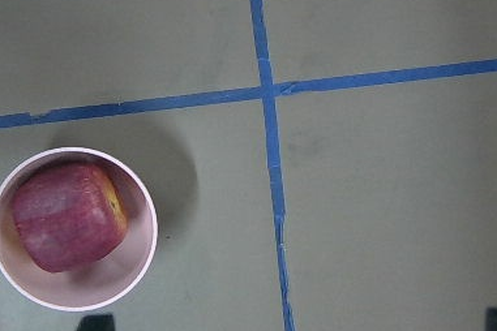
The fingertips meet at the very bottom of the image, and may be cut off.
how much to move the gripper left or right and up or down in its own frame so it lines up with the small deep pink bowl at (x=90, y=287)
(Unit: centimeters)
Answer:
Left 13.8 centimeters, then down 11.1 centimeters.
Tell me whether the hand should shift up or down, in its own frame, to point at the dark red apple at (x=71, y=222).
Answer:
Down.
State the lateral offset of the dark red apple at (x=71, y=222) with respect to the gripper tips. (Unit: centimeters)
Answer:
Left 14.2 centimeters.
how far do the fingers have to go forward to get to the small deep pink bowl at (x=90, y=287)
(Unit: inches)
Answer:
Approx. 11.5 inches.
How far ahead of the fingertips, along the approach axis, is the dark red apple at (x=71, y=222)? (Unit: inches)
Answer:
Approx. 10.3 inches.
